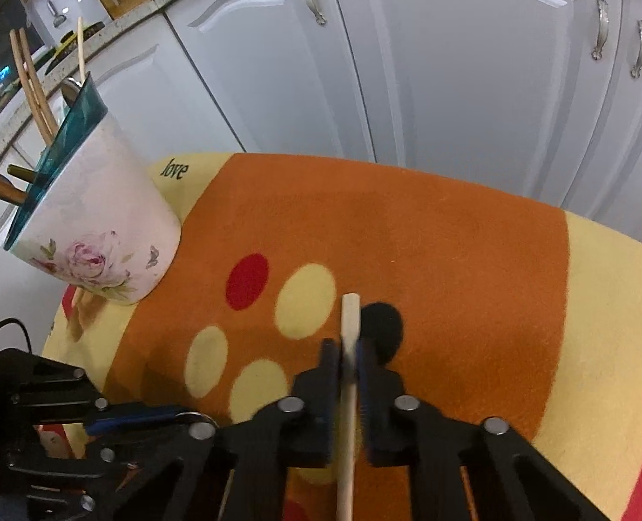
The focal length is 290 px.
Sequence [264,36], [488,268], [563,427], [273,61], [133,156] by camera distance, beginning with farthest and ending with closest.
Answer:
[273,61] → [264,36] → [133,156] → [488,268] → [563,427]

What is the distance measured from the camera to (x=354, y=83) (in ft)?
1.596

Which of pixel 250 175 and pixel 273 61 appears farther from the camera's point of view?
pixel 273 61

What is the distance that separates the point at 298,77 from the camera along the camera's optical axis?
1.728ft

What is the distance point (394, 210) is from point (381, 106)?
0.454 m

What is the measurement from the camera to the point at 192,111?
0.656 m

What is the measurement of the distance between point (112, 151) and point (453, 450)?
21.0cm

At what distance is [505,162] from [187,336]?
58.4cm

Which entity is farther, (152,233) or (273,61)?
(273,61)

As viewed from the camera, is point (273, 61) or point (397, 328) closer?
point (397, 328)

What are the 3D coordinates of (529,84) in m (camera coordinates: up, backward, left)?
(0.284, -0.295, -0.315)

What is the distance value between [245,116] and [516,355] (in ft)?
2.705

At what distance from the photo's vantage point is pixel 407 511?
0.081 m

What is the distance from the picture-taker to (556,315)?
0.101 m

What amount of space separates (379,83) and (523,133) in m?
0.280

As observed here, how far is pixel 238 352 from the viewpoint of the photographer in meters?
0.143

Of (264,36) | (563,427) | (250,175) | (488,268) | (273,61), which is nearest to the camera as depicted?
(563,427)

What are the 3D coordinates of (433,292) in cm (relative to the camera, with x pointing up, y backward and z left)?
(-1.5, -12.8, -5.3)

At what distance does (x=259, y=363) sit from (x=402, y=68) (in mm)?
503

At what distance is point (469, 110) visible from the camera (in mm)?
410

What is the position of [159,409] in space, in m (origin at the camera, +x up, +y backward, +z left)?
(-0.073, -0.114, 0.083)

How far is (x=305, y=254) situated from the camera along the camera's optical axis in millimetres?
161

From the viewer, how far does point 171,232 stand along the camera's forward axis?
0.194 m
